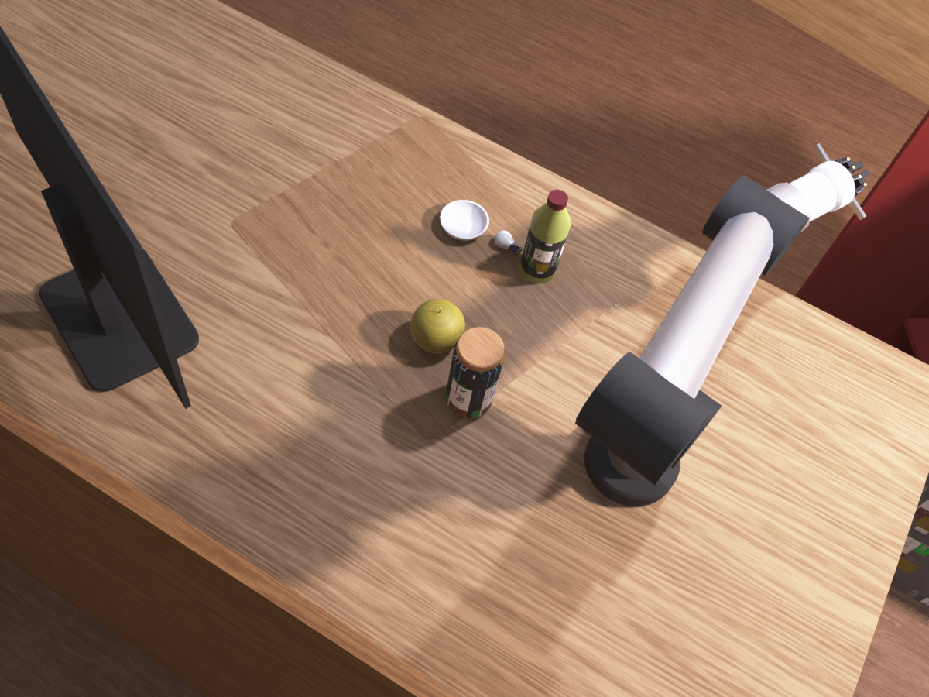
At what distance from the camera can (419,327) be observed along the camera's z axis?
1.384 meters

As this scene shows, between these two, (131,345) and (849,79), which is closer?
(131,345)

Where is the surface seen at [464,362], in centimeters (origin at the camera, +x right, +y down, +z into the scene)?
(-0.1, 1.8, 126.1)

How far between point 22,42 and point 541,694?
4.676ft

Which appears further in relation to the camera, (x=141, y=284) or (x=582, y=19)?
(x=582, y=19)

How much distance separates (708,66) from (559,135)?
66.1 centimetres

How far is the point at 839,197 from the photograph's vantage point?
4.551 ft

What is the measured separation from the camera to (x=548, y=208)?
1.399 m

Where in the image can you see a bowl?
(464, 220)

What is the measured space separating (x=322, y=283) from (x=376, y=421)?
0.850ft

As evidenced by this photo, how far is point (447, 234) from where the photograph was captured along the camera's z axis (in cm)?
155.7

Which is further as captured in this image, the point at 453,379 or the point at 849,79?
the point at 849,79

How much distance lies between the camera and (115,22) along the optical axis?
1734 millimetres

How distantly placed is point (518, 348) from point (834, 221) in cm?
184.5

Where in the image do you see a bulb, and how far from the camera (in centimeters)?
(507,242), 153.2 centimeters

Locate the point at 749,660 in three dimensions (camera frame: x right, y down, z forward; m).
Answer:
(0.378, 0.415, 1.241)

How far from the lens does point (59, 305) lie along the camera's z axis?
139.9 centimetres

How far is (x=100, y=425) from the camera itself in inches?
51.85

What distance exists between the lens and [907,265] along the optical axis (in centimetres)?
215.8
